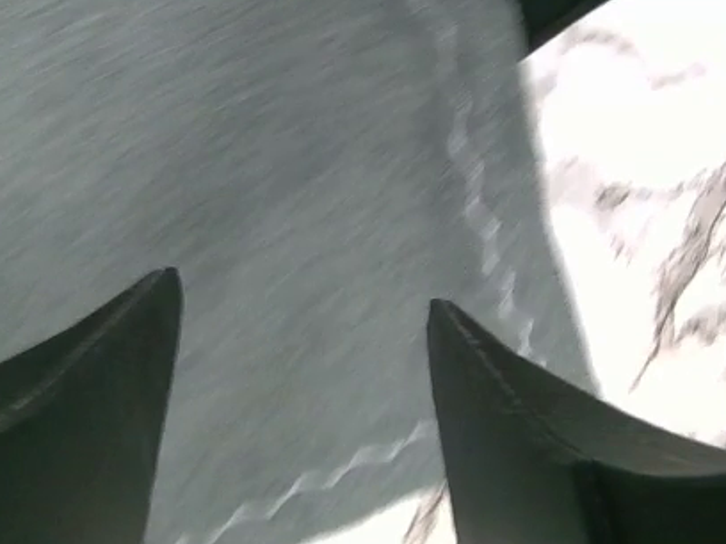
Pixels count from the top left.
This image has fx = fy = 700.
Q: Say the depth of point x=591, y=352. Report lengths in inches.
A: Around 10.7 in.
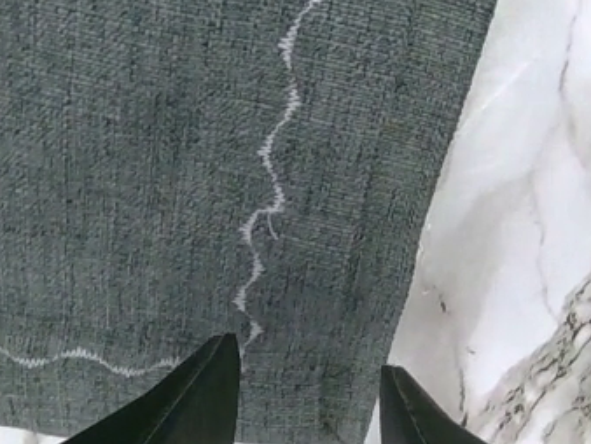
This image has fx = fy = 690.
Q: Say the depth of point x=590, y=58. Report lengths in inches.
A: Around 5.7 in.
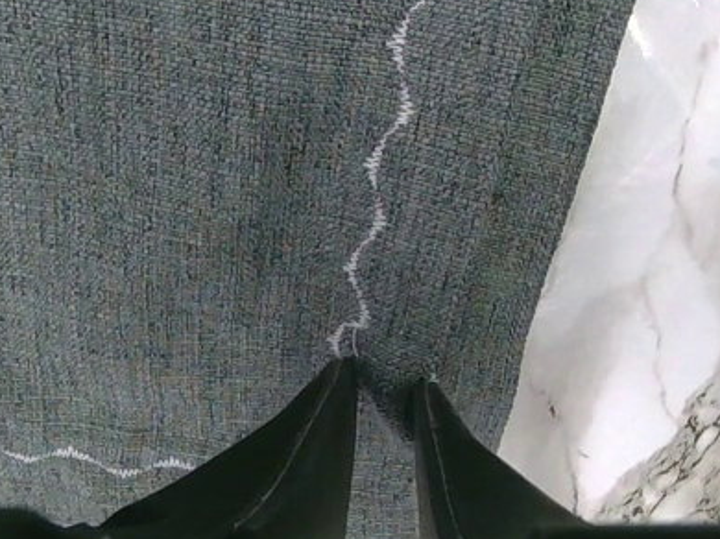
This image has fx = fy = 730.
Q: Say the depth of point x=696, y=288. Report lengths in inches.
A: Around 5.8 in.
